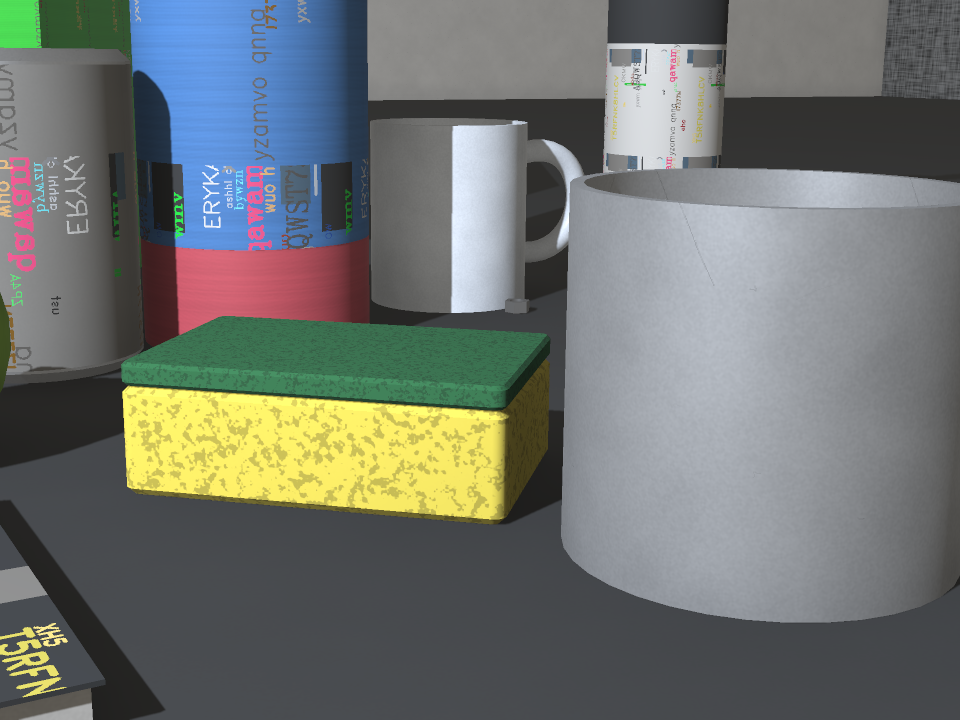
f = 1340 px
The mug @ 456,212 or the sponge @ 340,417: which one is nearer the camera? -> sponge
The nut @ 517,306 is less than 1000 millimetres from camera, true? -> yes
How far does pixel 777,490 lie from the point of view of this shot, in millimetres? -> 263
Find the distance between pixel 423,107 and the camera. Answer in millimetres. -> 2662
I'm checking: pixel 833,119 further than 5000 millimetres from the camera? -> no
